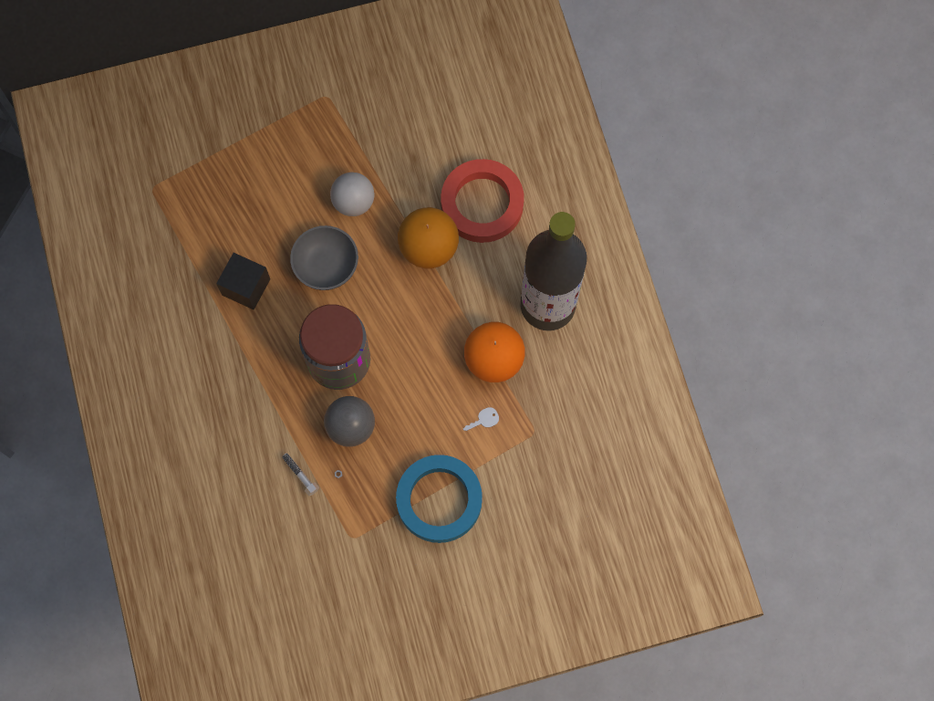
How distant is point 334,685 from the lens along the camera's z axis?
1878mm

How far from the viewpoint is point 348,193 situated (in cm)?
200.3

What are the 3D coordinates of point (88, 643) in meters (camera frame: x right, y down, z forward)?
(-0.710, 0.549, 2.784)

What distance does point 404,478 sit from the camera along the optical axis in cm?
192.8

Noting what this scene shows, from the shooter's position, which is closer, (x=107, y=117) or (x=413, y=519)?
(x=413, y=519)

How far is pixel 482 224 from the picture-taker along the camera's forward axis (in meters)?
2.029

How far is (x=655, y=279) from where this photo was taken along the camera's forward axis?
9.812 ft

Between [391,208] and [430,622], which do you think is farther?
[391,208]

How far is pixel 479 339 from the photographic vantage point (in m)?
1.934

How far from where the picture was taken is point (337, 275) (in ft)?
6.653

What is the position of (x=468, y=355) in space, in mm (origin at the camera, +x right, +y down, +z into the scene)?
(2, 7, 1943)

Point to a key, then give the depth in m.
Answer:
(485, 419), 1.972 m

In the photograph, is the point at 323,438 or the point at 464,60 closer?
the point at 323,438

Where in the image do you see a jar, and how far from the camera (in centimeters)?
(335, 347), 187.6 centimeters

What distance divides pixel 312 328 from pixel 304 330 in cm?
1.1

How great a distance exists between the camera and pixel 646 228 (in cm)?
302.2

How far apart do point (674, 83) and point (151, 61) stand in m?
1.337

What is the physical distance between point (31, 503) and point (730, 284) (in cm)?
144.1

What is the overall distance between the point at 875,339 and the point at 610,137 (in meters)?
0.676
